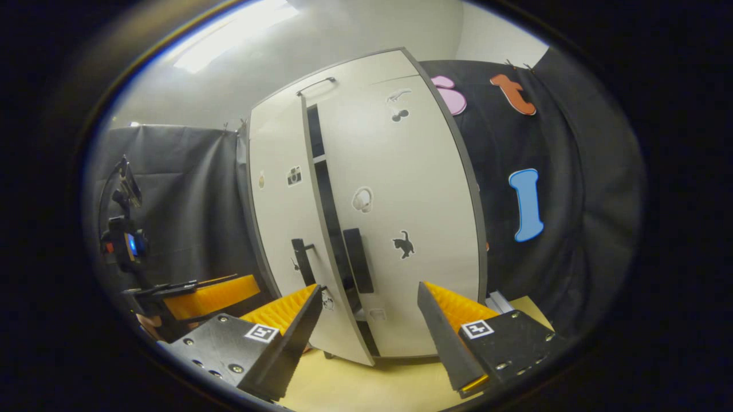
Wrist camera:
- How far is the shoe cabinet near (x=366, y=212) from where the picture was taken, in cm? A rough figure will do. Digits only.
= 36
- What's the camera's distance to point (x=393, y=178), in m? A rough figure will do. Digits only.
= 0.33
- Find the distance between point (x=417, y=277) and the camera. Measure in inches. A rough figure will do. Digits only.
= 13
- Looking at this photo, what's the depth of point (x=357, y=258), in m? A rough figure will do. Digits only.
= 0.37
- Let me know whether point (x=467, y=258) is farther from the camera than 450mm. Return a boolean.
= false
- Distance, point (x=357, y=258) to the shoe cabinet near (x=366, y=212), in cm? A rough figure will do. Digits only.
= 11
